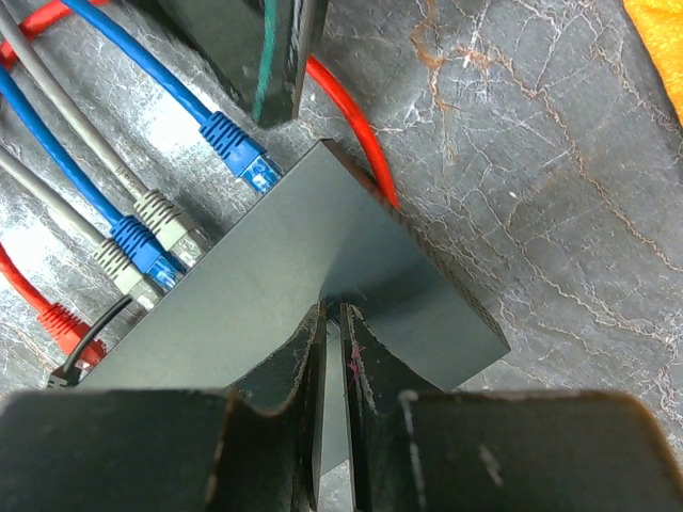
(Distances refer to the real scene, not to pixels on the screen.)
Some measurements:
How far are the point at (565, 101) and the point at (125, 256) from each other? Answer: The distance is about 0.179 m.
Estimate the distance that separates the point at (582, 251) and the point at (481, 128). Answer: It's about 0.065 m.
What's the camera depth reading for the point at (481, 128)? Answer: It's roughly 0.157 m from the lens.
